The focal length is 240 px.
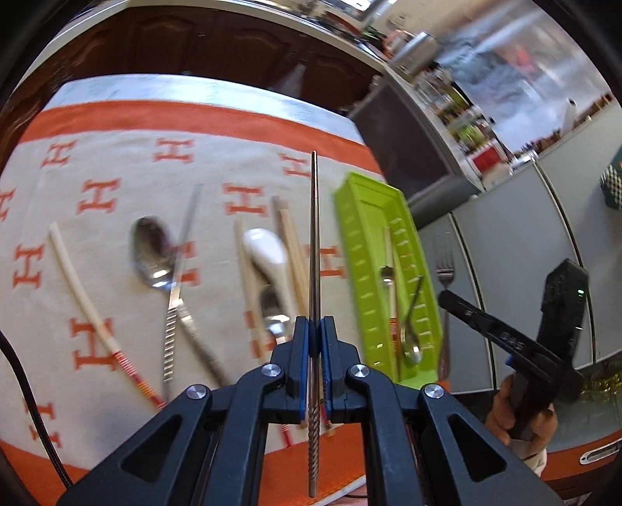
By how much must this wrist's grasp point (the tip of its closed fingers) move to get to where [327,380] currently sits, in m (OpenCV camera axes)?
(0.006, 0.006, -0.053)

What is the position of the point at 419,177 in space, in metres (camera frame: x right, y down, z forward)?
(0.377, -0.296, 0.720)

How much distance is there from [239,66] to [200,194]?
842 millimetres

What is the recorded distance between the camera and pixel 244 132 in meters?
0.308

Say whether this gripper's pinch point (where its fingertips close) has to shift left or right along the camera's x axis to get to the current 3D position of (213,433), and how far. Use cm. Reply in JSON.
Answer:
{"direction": "left", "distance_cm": 3.1}

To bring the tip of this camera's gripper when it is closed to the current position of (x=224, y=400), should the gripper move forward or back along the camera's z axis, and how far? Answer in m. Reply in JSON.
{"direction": "back", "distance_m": 0.062}

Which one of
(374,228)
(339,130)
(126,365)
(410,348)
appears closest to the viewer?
(126,365)

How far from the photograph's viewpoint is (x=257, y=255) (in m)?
0.234

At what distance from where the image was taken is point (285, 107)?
39.6 centimetres

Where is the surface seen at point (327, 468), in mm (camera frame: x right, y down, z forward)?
(20, 223, 191)

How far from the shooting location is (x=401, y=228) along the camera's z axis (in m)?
0.368

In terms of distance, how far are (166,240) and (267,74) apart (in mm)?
942

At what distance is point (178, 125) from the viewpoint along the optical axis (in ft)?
0.831

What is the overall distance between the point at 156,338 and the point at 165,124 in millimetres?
273

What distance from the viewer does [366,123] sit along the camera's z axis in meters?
0.913

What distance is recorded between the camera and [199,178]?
245 mm

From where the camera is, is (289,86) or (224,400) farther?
(289,86)

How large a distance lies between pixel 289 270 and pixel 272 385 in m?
0.181

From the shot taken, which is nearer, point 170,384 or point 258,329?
point 170,384

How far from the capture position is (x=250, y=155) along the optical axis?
29.7 cm

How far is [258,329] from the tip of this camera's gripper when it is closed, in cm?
10.6

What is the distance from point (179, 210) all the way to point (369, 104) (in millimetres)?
1022

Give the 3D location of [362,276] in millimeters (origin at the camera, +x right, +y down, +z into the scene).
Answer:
(65, 15, 289)

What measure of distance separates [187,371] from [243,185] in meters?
0.215

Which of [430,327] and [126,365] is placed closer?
[126,365]

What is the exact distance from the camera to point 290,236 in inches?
10.89

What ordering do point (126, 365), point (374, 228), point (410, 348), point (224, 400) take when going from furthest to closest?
1. point (374, 228)
2. point (410, 348)
3. point (126, 365)
4. point (224, 400)
